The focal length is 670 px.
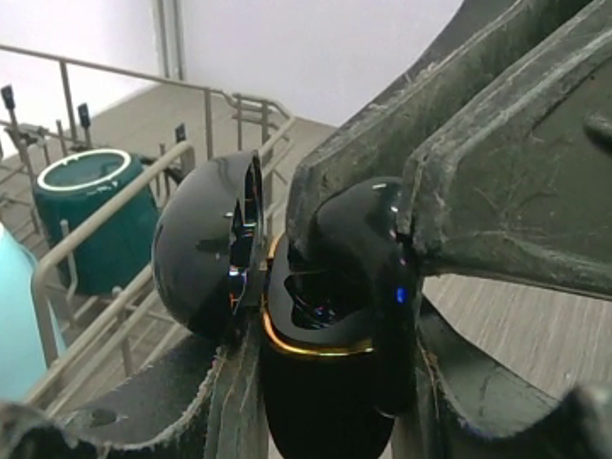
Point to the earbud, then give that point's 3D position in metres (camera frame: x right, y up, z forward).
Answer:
[369, 266], at (0.009, -0.005, 0.089)

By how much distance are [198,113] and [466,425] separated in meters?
0.857

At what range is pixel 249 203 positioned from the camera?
110 mm

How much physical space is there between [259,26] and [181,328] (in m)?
0.518

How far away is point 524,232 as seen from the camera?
8.4 centimetres

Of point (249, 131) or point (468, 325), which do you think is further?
point (249, 131)

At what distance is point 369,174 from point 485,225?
0.024 m

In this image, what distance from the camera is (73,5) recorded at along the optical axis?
845mm

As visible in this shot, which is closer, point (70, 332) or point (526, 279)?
point (526, 279)

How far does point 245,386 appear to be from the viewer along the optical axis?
98 millimetres

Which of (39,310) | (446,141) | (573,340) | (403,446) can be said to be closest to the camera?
(446,141)

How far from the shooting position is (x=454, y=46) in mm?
116

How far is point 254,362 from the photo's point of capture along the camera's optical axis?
4.15 inches

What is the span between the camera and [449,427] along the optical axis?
0.228ft

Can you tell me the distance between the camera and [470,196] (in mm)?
77

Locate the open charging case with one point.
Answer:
(310, 398)

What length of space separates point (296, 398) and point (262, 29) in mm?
862

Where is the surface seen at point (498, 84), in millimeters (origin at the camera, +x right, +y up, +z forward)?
(26, 20, 88)

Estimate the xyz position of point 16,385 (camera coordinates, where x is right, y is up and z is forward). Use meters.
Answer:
(-0.174, -0.093, 0.412)
